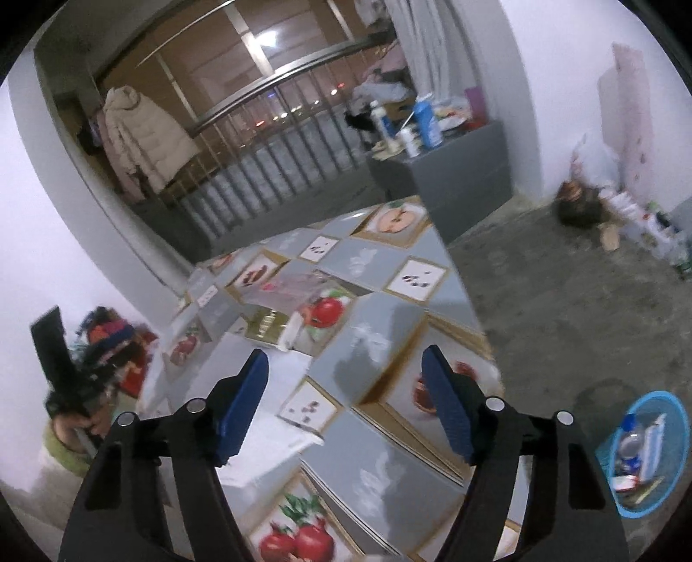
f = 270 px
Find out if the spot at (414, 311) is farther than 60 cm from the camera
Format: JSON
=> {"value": false}
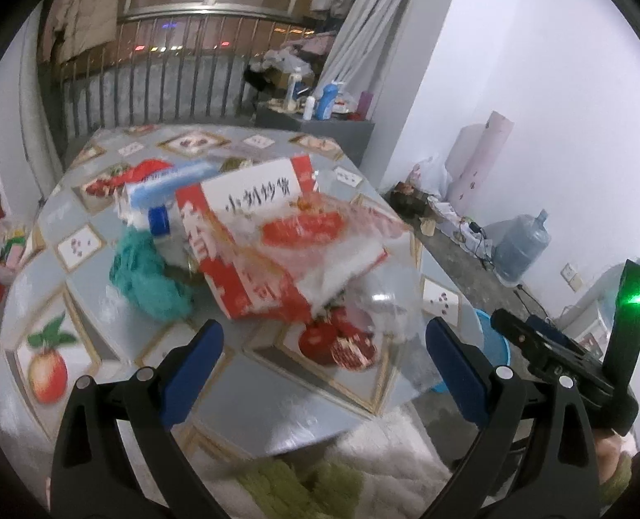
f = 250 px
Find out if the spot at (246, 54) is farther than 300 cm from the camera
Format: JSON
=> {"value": false}
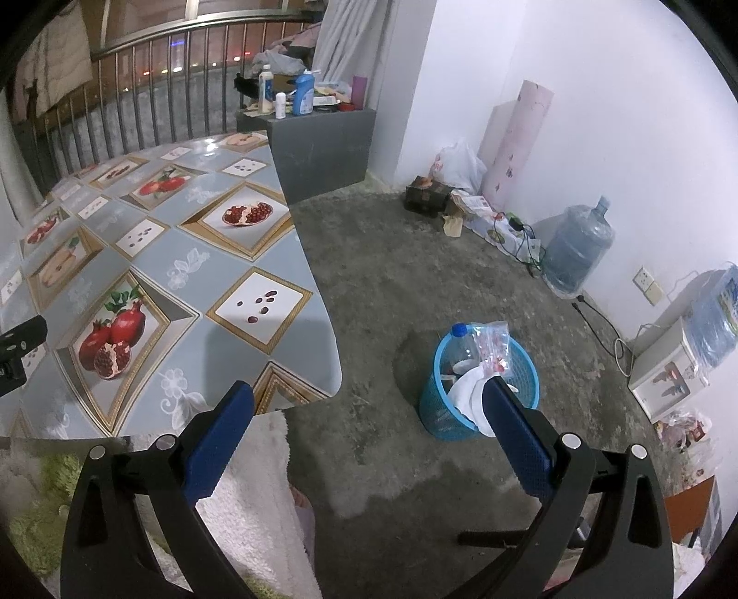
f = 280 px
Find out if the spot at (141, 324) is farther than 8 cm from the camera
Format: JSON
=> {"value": true}
